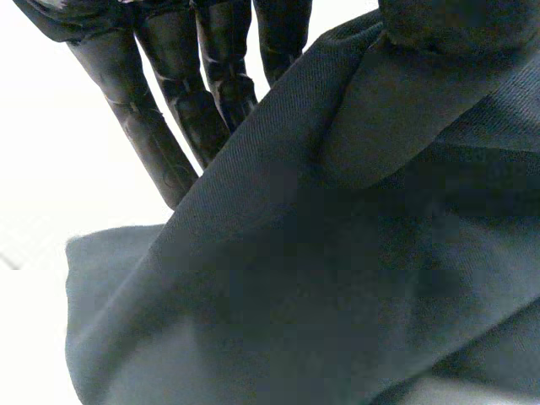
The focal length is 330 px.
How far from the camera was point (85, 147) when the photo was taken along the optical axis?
1.913 feet

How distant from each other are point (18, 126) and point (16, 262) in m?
0.25

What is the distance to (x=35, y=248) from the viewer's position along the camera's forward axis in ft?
1.99

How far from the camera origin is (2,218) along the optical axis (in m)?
0.58

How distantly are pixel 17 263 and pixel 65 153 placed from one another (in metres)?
0.23

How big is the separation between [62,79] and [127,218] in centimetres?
25.3

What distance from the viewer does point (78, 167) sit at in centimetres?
58.9

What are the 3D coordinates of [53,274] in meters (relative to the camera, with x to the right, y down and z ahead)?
(-0.365, 0.117, 0.552)

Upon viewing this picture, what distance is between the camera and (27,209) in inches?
22.97

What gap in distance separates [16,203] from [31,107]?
170 mm

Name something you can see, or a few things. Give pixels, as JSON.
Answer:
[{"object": "dark blue shorts", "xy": [295, 279]}]

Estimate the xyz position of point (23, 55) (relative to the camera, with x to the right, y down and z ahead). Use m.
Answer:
(-0.390, -0.237, 0.518)

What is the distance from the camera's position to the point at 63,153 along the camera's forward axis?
22.63 inches

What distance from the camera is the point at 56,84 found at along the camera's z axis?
0.54 m

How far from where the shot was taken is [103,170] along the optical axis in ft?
1.98
